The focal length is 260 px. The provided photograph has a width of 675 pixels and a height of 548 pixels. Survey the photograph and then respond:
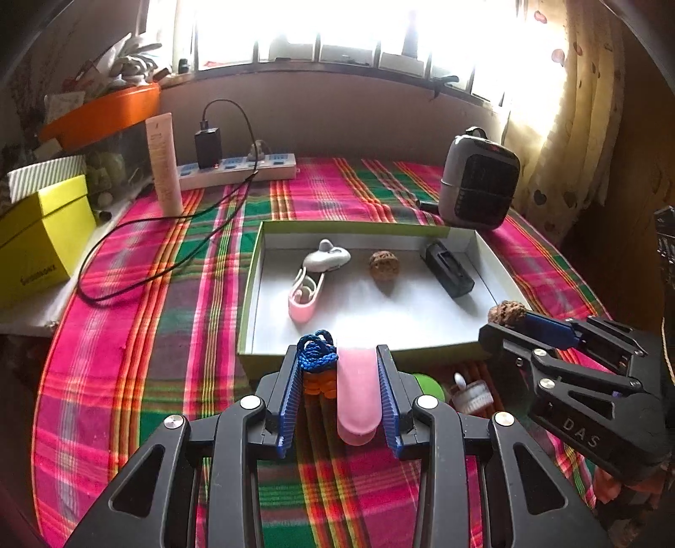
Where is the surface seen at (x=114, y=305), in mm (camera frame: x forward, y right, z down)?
(189, -223, 19)

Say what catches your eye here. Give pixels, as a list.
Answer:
- tray (252, 290)
- window (337, 33)

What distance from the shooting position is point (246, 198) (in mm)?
343

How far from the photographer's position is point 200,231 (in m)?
0.28

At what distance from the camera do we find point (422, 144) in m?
0.58

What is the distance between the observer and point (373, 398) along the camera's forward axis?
9.5 cm

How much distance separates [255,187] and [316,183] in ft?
0.33

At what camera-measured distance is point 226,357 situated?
0.569 ft

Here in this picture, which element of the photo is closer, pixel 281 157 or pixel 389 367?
pixel 389 367

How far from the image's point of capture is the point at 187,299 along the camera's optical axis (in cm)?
20.8

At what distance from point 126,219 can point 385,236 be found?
390mm

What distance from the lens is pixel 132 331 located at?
0.17 m

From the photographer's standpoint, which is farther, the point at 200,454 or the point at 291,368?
the point at 291,368

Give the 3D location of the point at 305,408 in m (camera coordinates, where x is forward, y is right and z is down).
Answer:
(0.155, -0.021, 0.079)

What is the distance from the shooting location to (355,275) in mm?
246

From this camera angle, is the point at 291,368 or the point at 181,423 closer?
the point at 181,423

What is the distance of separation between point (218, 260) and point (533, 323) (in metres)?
0.28

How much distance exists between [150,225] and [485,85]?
0.86 meters
